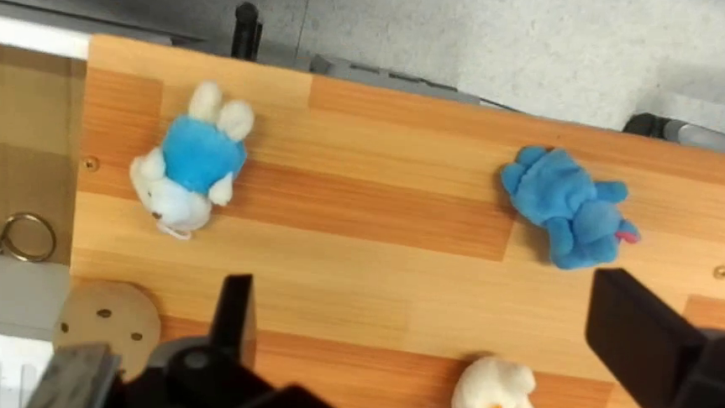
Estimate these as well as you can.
**I need to know which is nearer the camera, the blue shirt at pixel [198, 155] or the counter at pixel [375, 276].
Options: the counter | the blue shirt**
the blue shirt

**Between the spot at [200, 377] and the blue plush at pixel [569, 206], which is at greater depth?
Options: the blue plush at pixel [569, 206] | the spot at [200, 377]**
the blue plush at pixel [569, 206]

**camera to the spot at [167, 321] distance pls
Options: 323 millimetres | 594 millimetres**
323 millimetres

**dist the blue shirt at pixel [198, 155] to the counter at pixel [375, 276]?
Options: 37 millimetres | 115 millimetres | 65 millimetres**
115 millimetres

